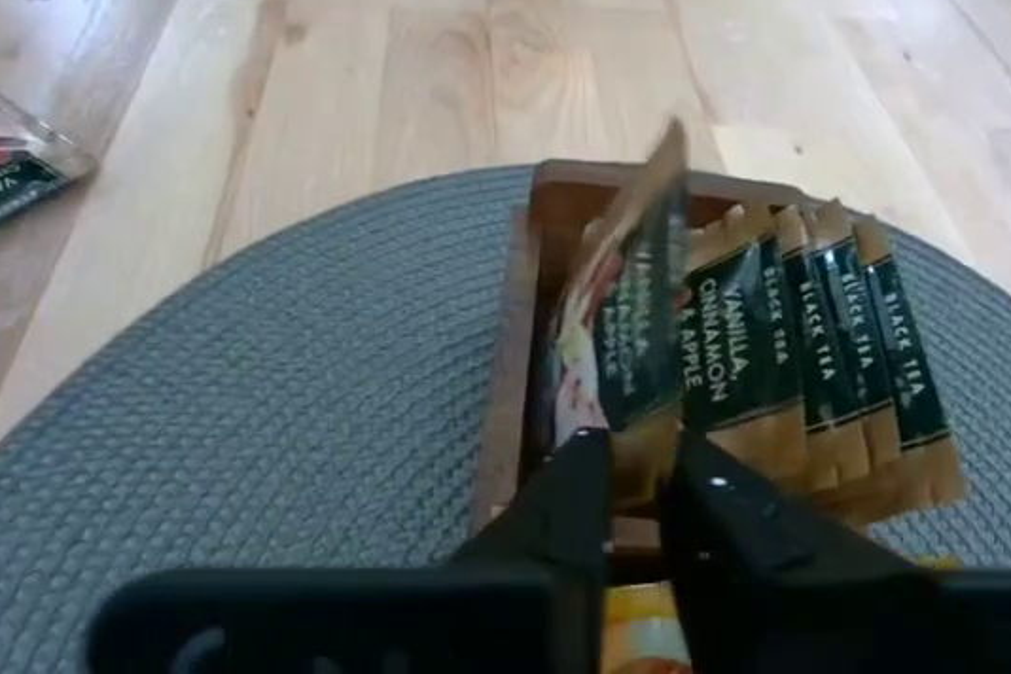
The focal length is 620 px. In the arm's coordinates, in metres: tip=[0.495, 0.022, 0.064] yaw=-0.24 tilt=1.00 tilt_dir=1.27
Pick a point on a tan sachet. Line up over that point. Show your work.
Tan sachet: at (623, 317)
Where the gripper would land: (633, 444)
Gap right in the picture ≈ -0.004 m
Gap up in the picture ≈ 0.013 m
Picture right, in the arm's axes = (cos(yaw), sin(yaw)) = (cos(-0.24), sin(-0.24)) = (0.971, -0.238)
Picture up, in the arm's axes = (-sin(yaw), cos(yaw)) = (0.238, 0.971)
Move = gap right × picture right + gap up × picture up = -0.004 × (0.971, -0.238) + 0.013 × (0.238, 0.971) = (-0.001, 0.014) m
New position = tip + move = (0.495, 0.022) + (-0.001, 0.014) = (0.494, 0.036) m
Length of the move = √((-0.001)² + 0.014²) = 0.014 m
Lined up already (within 0.02 m)? 0.014 < 0.02, so yes
